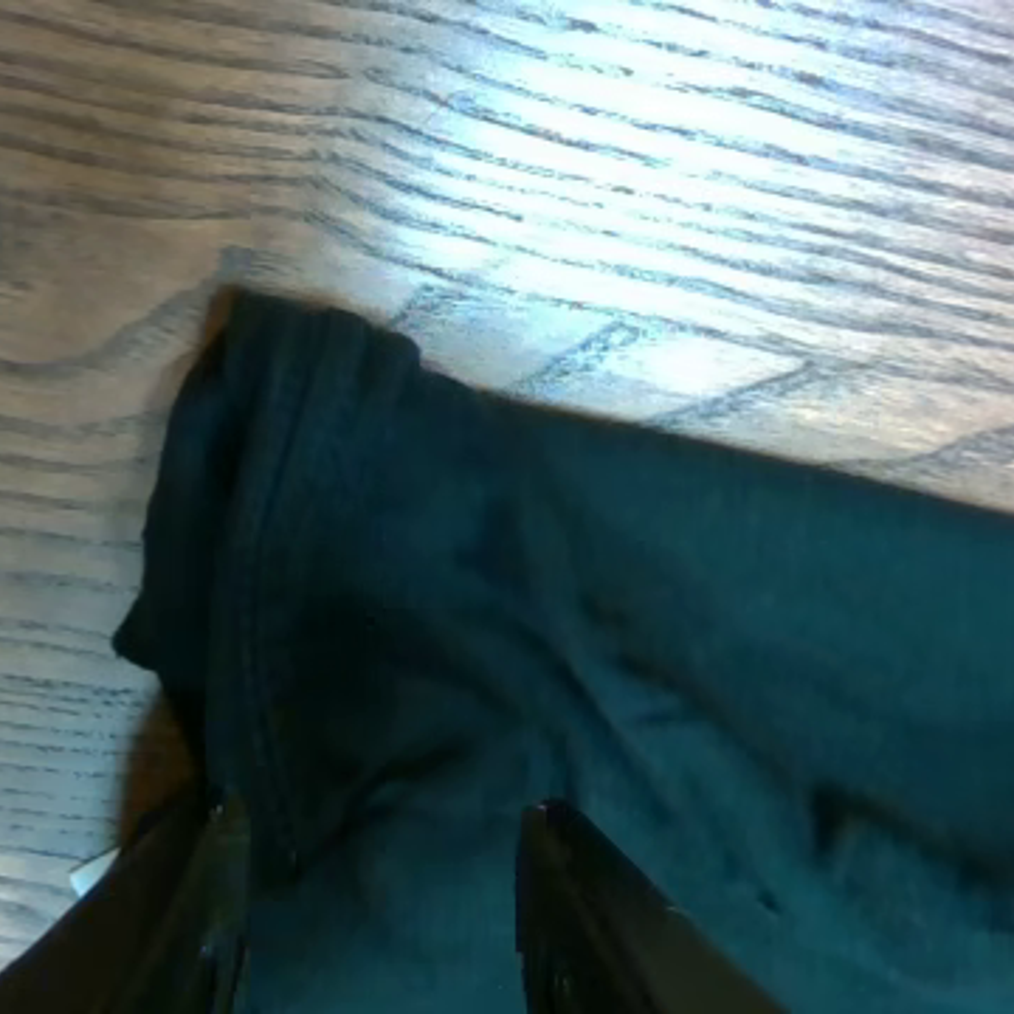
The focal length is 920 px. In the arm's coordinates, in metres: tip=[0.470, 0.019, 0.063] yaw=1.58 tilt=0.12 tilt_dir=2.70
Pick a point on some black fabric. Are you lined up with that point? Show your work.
Black fabric: at (902, 708)
Spot straight below the gripper: (362, 571)
Offset right in the picture ≈ 0.104 m
Offset up in the picture ≈ -0.030 m
Picture right, in the arm's axes = (cos(yaw), sin(yaw)) = (cos(1.58), sin(1.58)) = (-0.009, 1.000)
Picture up, in the arm's axes = (-sin(yaw), cos(yaw)) = (-1.000, -0.009)
Move = offset right * picture right + offset up * picture up = 0.104 * (-0.009, 1.000) + (-0.030) * (-1.000, -0.009) = (0.029, 0.104) m
Goal = tip + move = (0.470, 0.019) + (0.029, 0.104) = (0.499, 0.123) m
Length of the move = sqrt(0.029^2 + 0.104^2) = 0.108 m
Lined up (within 0.02 m)? 0.108 >= 0.02, so no
